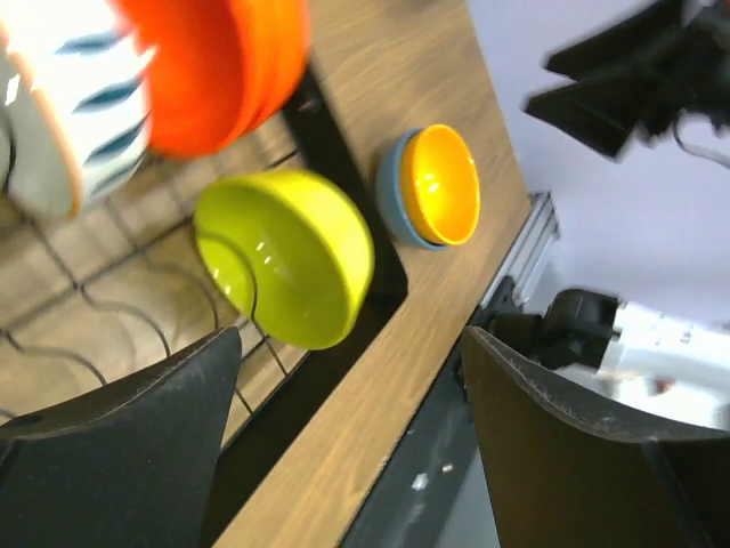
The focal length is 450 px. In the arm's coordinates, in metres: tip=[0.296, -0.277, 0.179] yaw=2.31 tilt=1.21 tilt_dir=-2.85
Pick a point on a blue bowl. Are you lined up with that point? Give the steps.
Blue bowl: pixel (389, 196)
Going straight down, the gripper lands at: (137, 337)
Gap right in the image ≈ 0.190 m
Gap up in the image ≈ 0.122 m
Image right, in the arm's axes = (cos(yaw), sin(yaw)) = (cos(2.31), sin(2.31)) = (-0.674, 0.739)
Image up, in the arm's axes = (-sin(yaw), cos(yaw)) = (-0.739, -0.674)
Move = gap right × image right + gap up × image up = 0.190 × (-0.674, 0.739) + 0.122 × (-0.739, -0.674) = (-0.218, 0.058) m
New position = tip + move = (0.296, -0.277) + (-0.218, 0.058) = (0.078, -0.219) m
Length of the move = √((-0.218)² + 0.058²) = 0.226 m
Lined up (within 0.02 m)? 0.226 ≥ 0.02, so no
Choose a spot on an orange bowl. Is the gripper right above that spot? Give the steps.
Orange bowl: pixel (439, 185)
Going straight down, the gripper lands at: (137, 337)
Gap right in the image ≈ 0.275 m
Gap up in the image ≈ 0.154 m
Image right, in the arm's axes = (cos(yaw), sin(yaw)) = (cos(2.31), sin(2.31)) = (-0.674, 0.739)
Image up, in the arm's axes = (-sin(yaw), cos(yaw)) = (-0.739, -0.674)
Move = gap right × image right + gap up × image up = 0.275 × (-0.674, 0.739) + 0.154 × (-0.739, -0.674) = (-0.299, 0.099) m
New position = tip + move = (0.296, -0.277) + (-0.299, 0.099) = (-0.003, -0.178) m
Length of the move = √((-0.299)² + 0.099²) = 0.315 m
Lined up (within 0.02 m)? 0.315 ≥ 0.02, so no
